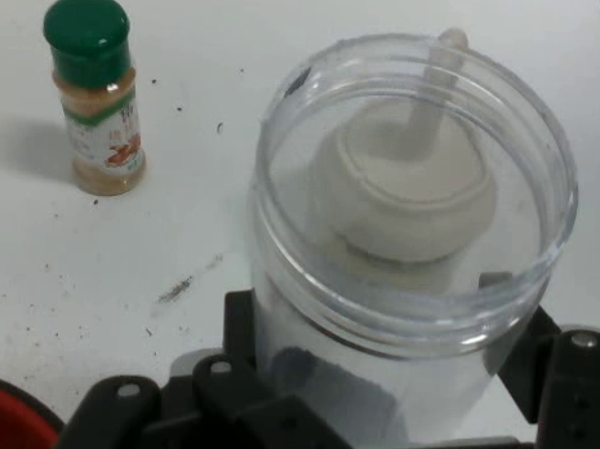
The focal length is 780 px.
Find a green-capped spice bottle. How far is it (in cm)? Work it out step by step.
Pixel: (84, 25)
Edge pixels: (61, 98), (134, 89)
Size in the image = √((134 - 61)² + (98 - 89)²) = 74 px
Actual size ≈ 3.3 cm
Distance = focal length · actual size / size in the image = 780 · 3.3 / 74 = 34.8 cm
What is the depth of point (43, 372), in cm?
35.0
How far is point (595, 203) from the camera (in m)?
0.419
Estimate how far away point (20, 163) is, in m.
0.414
